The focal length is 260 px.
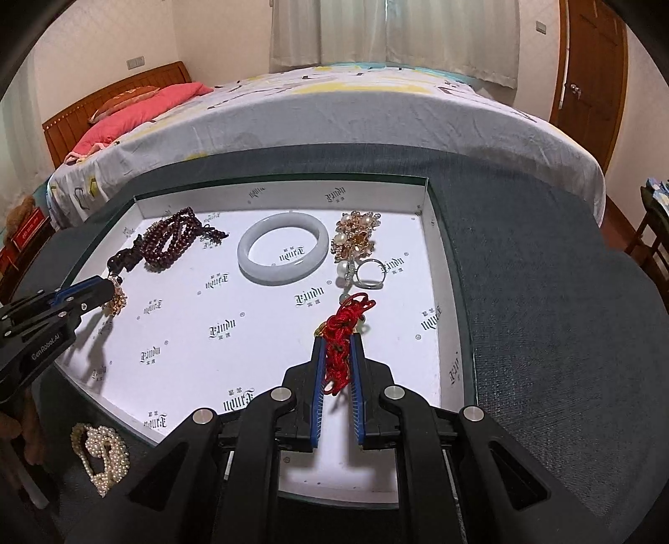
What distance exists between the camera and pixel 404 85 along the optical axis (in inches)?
16.52

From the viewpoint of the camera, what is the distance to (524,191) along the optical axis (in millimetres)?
273

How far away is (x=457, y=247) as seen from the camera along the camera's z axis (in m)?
0.192

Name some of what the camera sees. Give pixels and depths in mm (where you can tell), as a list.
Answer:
- silver ring (370,272)
- dark green felt-covered worktop (543,301): 150 mm
- white pearl strand (100,456)
- red knotted cord ornament (345,330)
- shallow white printed-paper-lined box (430,234): 177 mm
- pale white jade bangle (282,247)

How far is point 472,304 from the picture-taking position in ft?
0.506

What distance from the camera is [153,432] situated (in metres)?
0.100

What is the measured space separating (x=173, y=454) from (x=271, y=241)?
0.172 metres

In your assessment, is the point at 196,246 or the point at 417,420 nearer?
the point at 417,420

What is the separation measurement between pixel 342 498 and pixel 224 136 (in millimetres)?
542

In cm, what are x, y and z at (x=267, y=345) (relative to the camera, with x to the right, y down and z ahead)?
(-4.0, 3.7, 14.1)

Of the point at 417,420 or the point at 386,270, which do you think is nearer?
the point at 417,420

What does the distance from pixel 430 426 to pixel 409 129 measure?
404 millimetres

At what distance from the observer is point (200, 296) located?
16.6 centimetres

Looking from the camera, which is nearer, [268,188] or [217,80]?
[268,188]

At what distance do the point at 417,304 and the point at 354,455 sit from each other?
0.311 feet

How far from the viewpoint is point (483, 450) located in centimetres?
4.6

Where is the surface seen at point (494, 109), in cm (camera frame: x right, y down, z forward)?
(26.6, -29.0, 30.0)

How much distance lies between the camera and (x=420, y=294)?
0.157m
